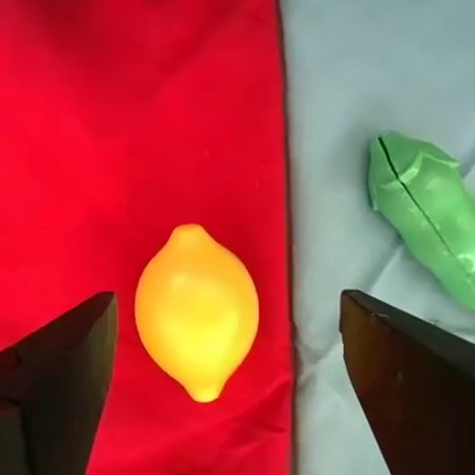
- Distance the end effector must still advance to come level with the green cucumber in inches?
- About 2.5 in
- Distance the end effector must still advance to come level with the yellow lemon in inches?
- About 1.1 in
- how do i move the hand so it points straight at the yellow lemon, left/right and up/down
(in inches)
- Left by 0.1 in, down by 0.7 in
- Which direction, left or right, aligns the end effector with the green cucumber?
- Right
